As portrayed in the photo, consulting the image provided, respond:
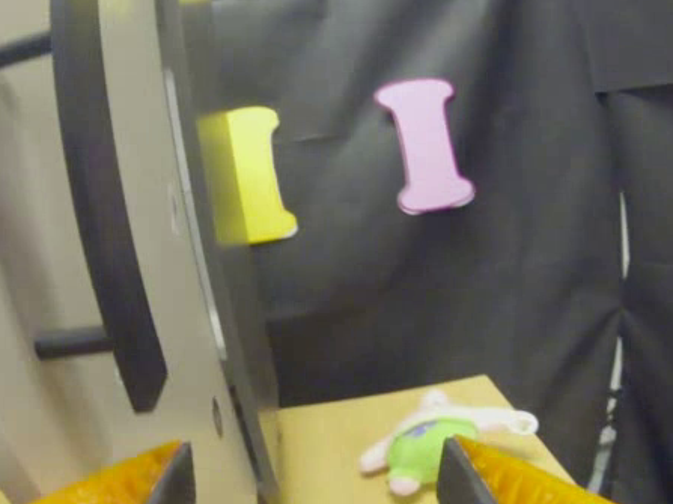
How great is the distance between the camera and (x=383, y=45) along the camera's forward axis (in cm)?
88.3

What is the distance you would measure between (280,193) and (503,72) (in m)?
0.541

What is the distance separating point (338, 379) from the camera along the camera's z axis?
981 millimetres

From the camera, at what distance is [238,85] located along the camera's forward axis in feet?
2.925

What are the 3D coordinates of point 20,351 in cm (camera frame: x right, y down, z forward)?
(-9.7, 3.4, 12.2)

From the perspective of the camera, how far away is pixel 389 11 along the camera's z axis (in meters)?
0.870

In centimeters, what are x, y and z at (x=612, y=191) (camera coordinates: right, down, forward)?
(59.9, -15.1, 91.5)

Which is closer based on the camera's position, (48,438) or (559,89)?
(48,438)

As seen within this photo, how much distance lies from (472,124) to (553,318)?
49.5cm

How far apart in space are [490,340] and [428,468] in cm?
45.9

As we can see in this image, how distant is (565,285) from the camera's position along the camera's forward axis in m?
0.952

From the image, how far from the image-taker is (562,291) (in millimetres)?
953

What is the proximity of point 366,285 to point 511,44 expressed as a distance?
65.2 cm

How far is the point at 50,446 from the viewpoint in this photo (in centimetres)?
12.3

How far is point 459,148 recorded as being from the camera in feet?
2.983

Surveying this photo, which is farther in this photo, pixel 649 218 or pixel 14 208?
pixel 649 218

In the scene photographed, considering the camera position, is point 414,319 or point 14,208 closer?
point 14,208

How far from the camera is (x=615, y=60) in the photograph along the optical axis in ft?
2.585

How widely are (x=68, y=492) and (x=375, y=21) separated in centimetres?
99.6

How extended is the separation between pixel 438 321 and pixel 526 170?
393 mm

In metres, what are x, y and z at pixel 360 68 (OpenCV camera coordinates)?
(0.052, -0.412, 0.890)
